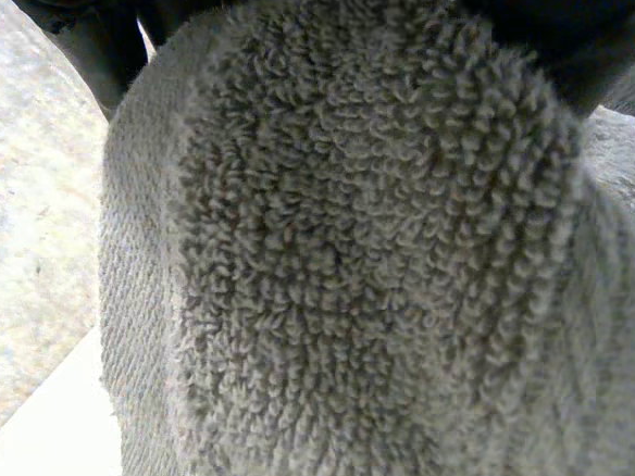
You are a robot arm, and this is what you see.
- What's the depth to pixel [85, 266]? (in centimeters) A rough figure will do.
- 56 cm.
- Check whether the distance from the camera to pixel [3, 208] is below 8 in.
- No.
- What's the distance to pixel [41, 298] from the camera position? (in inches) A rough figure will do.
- 21 in.
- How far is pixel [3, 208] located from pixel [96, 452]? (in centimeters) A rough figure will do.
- 31 cm.
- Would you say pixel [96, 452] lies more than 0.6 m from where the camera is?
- No.
